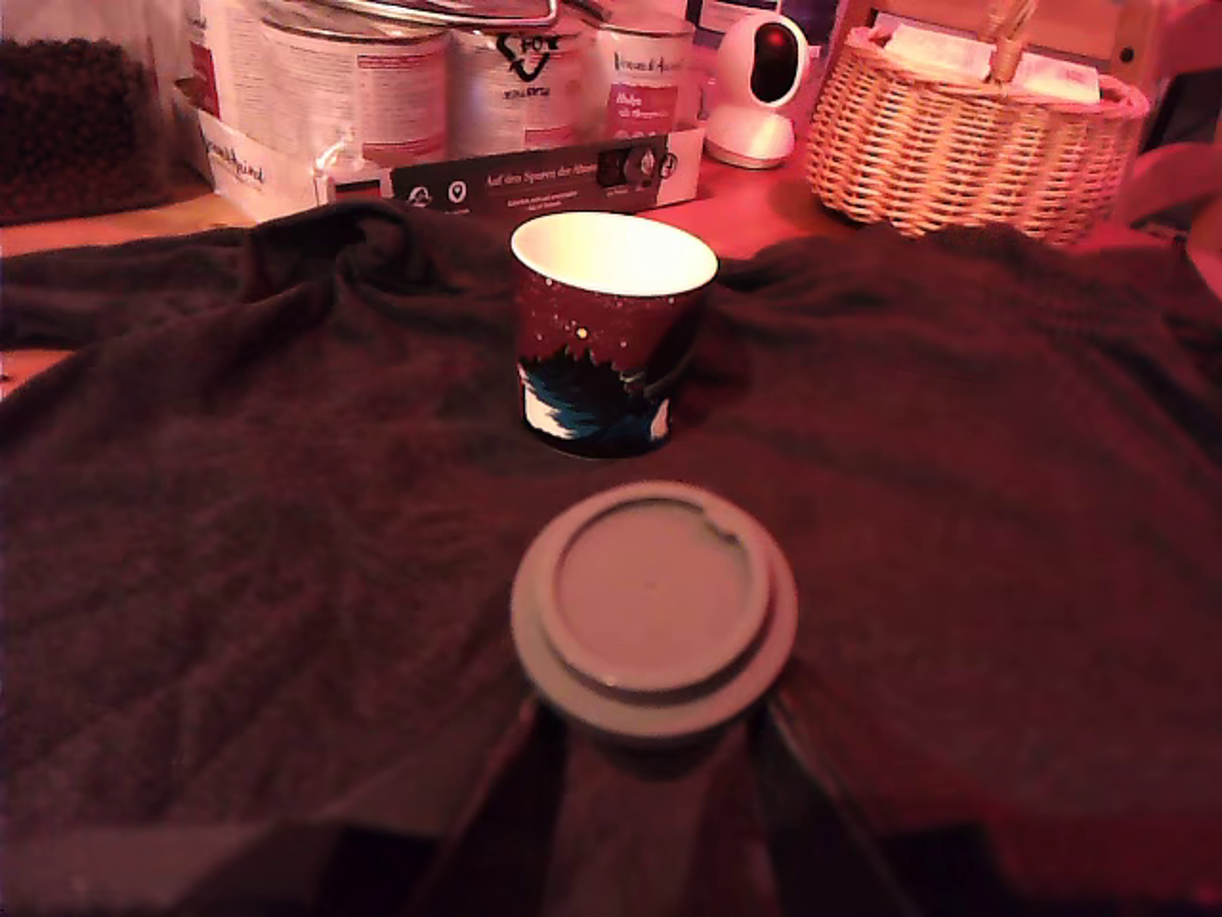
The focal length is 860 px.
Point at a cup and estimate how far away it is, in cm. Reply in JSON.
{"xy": [625, 344], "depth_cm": 32.3}
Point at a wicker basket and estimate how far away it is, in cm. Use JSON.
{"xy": [913, 151], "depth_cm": 59.2}
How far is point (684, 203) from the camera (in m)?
0.658
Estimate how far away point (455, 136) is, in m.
0.511
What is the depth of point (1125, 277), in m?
0.453
